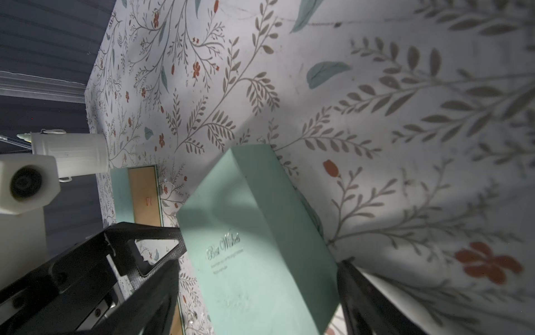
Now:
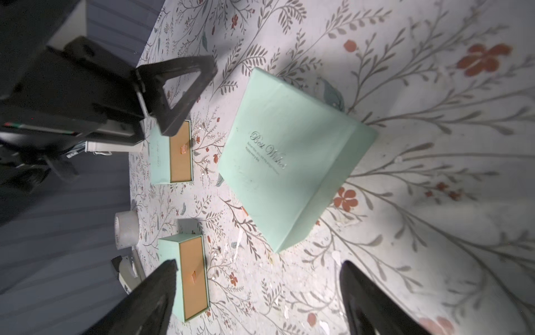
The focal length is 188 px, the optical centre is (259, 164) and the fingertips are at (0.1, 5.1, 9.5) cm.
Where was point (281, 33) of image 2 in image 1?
[250, 112]
